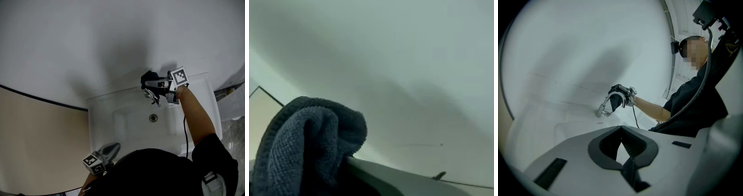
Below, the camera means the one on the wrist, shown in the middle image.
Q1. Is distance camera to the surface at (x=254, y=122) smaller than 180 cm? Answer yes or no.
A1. Yes.

